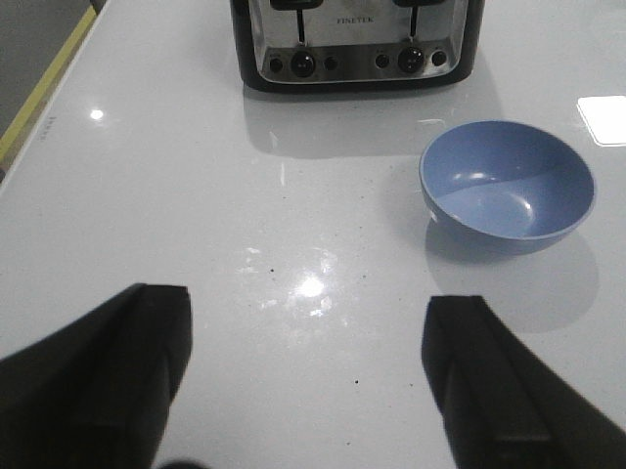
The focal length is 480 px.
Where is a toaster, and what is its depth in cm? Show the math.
Location: (296, 46)
Endpoints: (236, 45), (476, 45)
Span in the image = 476 − 236 = 240 px
True span ≈ 25.5 cm
Depth = focal length × true span / span in the image = 480 × 25.5 / 240 = 51.0 cm
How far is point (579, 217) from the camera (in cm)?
35.9
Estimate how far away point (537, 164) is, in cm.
43.1
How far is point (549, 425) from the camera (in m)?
0.071
